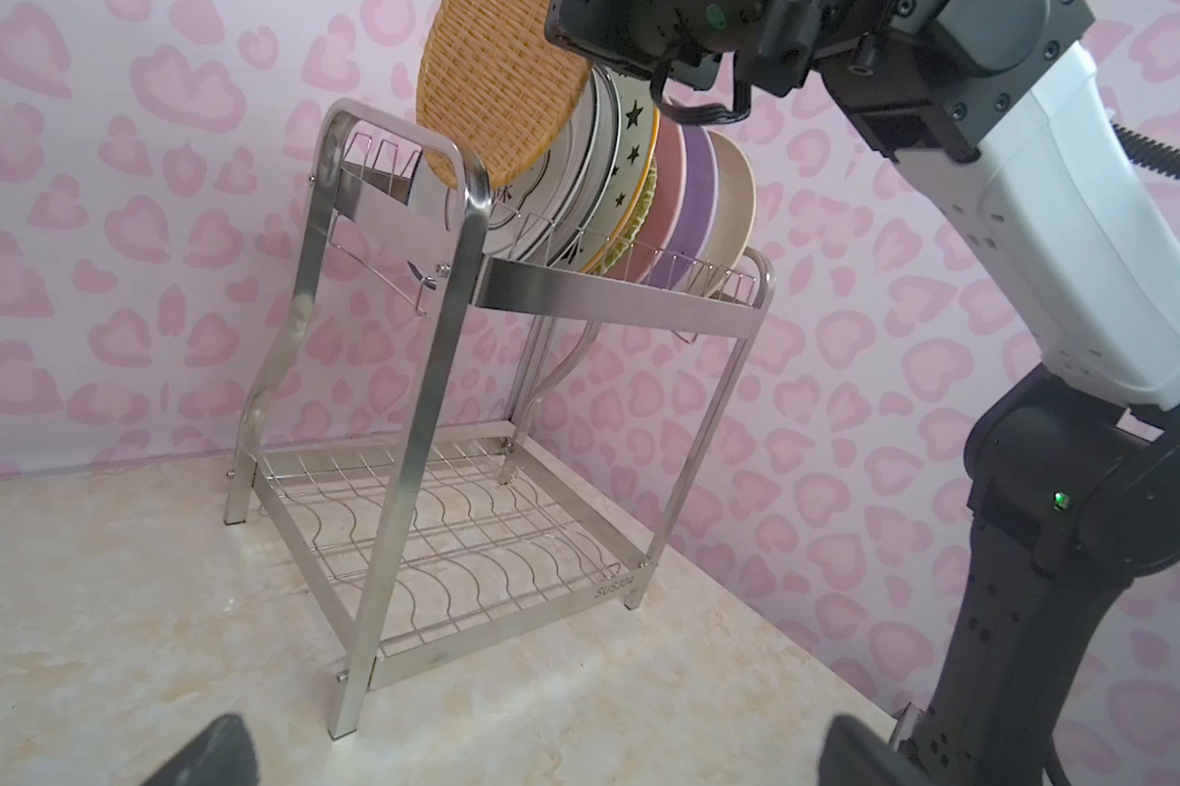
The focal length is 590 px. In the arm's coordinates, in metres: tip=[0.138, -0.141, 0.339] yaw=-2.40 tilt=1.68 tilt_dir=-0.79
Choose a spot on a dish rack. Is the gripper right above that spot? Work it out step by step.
Dish rack: pixel (614, 293)
Where the gripper would land: below the picture
Offset right in the picture ≈ 0.054 m
Offset up in the picture ≈ 0.358 m
Picture right, in the arm's axes = (cos(yaw), sin(yaw)) = (cos(-2.40), sin(-2.40)) = (-0.737, -0.675)
Picture up, in the arm's axes = (-sin(yaw), cos(yaw)) = (0.675, -0.737)
Move = offset right × picture right + offset up × picture up = 0.054 × (-0.737, -0.675) + 0.358 × (0.675, -0.737) = (0.202, -0.300) m
Goal = tip + move = (0.138, -0.141) + (0.202, -0.300) = (0.340, -0.441) m
Length of the move = √(0.202² + (-0.300)²) = 0.362 m
Lined up (within 0.02 m)? 0.362 ≥ 0.02, so no
